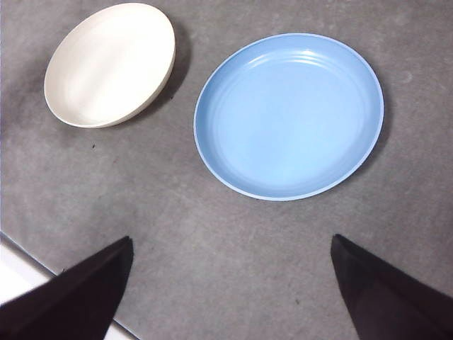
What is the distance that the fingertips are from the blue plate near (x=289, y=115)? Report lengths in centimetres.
26.2 cm
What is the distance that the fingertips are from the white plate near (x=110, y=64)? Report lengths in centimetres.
42.5 cm
